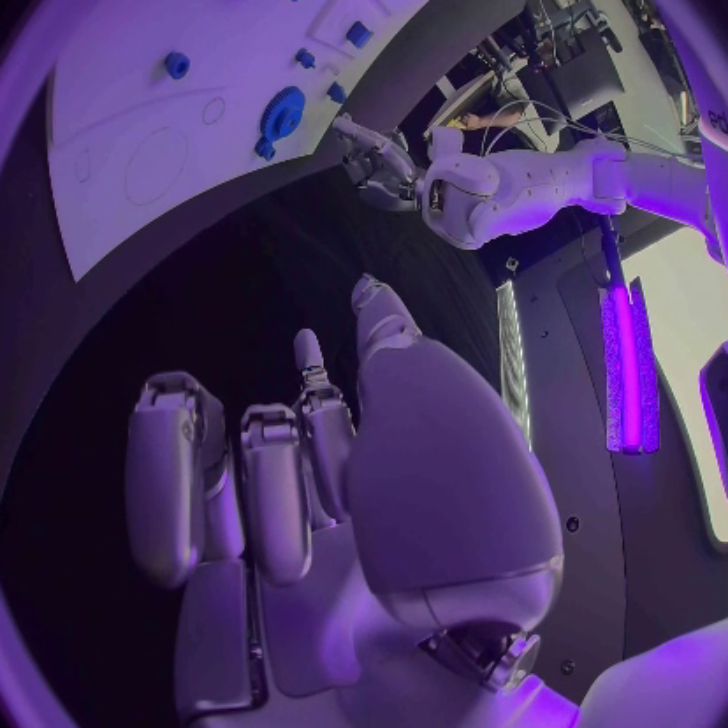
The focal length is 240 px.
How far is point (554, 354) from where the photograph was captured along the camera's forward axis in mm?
1532

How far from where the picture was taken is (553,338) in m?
1.634

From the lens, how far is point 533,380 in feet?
5.145

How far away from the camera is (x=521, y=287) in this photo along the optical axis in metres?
2.446

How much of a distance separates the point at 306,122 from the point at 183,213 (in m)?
0.198

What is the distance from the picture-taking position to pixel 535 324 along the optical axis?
1910mm

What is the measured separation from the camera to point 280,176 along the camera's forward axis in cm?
35.4

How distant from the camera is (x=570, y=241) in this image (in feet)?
7.117

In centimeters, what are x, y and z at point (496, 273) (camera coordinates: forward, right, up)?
(264.6, 167.3, 94.5)

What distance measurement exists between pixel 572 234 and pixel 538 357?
6.025ft

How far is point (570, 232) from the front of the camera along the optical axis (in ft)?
7.075

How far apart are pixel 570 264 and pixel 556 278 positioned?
0.247 metres

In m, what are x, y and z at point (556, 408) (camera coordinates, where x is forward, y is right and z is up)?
(1.268, 1.305, -0.228)

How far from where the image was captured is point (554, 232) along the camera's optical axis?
225.5 cm

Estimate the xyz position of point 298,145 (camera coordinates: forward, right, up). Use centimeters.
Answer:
(30.8, -10.6, 27.7)

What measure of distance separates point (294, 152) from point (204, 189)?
0.568 feet
